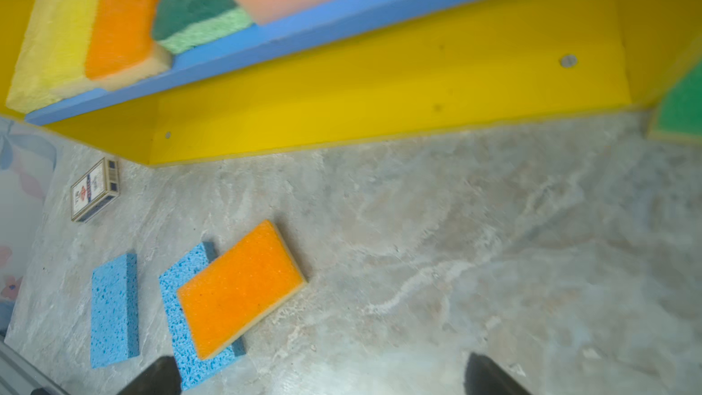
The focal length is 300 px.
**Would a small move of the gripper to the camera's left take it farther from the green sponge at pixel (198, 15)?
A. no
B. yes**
A. no

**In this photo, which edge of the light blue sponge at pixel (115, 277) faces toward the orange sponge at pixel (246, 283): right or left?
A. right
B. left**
A. right

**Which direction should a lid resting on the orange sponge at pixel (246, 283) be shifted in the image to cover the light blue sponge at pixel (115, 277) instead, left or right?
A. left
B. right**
A. left

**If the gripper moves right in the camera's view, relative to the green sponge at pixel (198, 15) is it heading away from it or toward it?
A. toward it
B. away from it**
B. away from it

